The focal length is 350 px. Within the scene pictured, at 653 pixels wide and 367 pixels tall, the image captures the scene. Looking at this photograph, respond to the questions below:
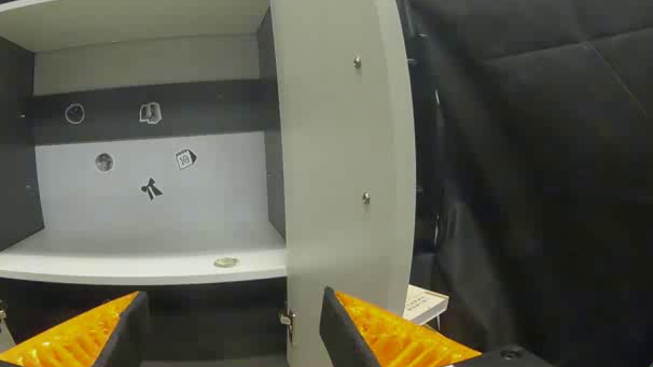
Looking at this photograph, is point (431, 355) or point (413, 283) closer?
point (431, 355)

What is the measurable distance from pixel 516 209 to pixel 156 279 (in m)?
0.867

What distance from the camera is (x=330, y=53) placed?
0.243 meters

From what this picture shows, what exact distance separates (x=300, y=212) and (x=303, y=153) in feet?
0.245

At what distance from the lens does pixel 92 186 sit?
0.588 m

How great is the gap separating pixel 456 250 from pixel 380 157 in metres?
0.964

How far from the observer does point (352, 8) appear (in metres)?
0.194

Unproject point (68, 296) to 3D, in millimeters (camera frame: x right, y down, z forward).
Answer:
(-508, 290, 528)

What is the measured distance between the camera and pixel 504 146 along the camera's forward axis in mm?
849

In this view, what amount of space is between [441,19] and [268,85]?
69.3 cm

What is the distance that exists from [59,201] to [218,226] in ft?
1.168

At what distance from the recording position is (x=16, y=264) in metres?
0.343

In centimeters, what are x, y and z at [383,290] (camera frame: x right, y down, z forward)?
(3.7, 7.2, 19.8)

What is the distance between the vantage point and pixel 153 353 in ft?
1.448

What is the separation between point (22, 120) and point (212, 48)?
0.440 metres

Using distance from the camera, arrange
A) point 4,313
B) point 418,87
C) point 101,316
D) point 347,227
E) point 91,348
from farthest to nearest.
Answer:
1. point 418,87
2. point 4,313
3. point 347,227
4. point 101,316
5. point 91,348

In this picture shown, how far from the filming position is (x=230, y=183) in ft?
2.283

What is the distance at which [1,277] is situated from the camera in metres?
0.344

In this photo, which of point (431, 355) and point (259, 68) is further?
point (259, 68)

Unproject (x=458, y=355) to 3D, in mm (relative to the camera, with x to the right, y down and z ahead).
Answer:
(48, 64, 96)

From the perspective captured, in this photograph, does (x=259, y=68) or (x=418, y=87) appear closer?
(x=259, y=68)

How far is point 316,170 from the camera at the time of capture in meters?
0.308

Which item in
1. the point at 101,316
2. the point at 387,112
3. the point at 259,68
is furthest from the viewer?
the point at 259,68
